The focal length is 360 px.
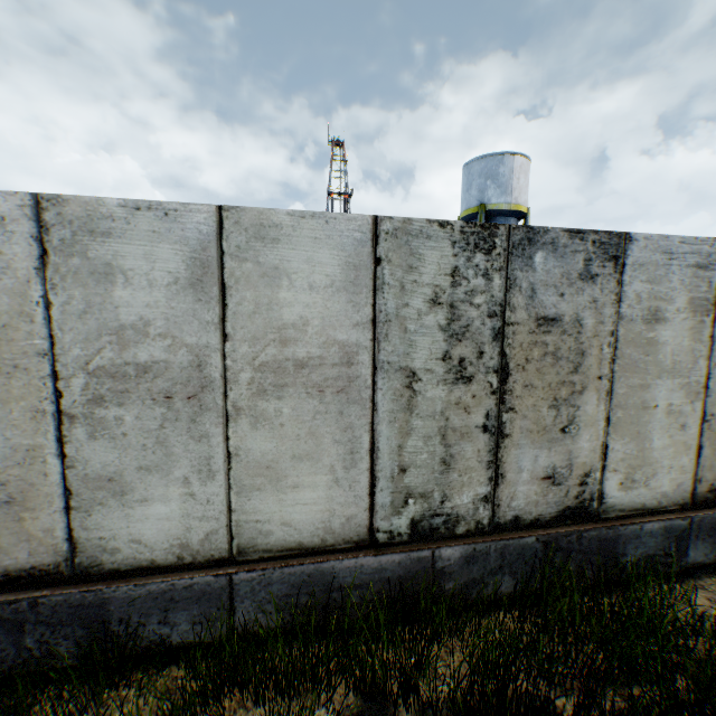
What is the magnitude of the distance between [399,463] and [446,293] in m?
1.59

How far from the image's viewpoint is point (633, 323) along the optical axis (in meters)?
3.58

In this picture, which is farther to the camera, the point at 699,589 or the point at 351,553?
the point at 699,589

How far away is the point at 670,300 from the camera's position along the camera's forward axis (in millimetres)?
3637

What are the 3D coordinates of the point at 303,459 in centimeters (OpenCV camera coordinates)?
(-47, 87, 309)

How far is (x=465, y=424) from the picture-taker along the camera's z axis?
11.0 ft

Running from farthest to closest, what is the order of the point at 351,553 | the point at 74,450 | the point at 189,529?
the point at 351,553, the point at 189,529, the point at 74,450

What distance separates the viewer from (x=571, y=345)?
3471mm

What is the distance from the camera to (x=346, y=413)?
3113 millimetres

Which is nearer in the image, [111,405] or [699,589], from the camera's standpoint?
[111,405]

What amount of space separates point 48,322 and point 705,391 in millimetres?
6157

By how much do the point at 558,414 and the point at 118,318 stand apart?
3.97 meters

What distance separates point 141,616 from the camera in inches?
116

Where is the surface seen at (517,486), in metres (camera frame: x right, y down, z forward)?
(1.58, 1.27, 3.54)

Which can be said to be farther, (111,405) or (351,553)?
(351,553)

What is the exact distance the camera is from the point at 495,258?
126 inches

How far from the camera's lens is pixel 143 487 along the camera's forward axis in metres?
2.86

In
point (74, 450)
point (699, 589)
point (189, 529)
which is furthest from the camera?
point (699, 589)

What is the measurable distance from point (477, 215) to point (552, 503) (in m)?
22.3

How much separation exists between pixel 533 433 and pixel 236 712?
336cm

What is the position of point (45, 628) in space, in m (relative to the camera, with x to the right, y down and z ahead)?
(-2.45, 2.12, 2.80)

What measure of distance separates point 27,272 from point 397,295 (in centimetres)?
274

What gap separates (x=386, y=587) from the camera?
11.0 ft
